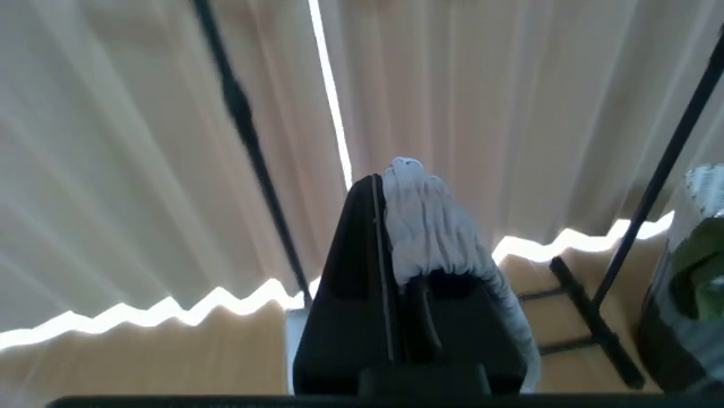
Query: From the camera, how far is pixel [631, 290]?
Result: 102.2 centimeters.
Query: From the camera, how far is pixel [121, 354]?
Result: 111.3 centimeters.
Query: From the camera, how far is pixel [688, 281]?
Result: 63.9 centimeters.
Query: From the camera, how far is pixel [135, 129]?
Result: 76.3 centimeters.
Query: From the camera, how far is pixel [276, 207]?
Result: 61.6 centimeters.
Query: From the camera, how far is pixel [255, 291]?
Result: 118.2 centimeters.
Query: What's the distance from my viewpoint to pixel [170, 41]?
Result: 67.2 centimeters.
